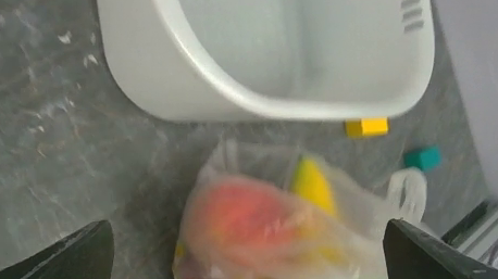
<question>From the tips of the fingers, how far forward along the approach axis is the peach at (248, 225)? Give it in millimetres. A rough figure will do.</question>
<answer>92 millimetres</answer>
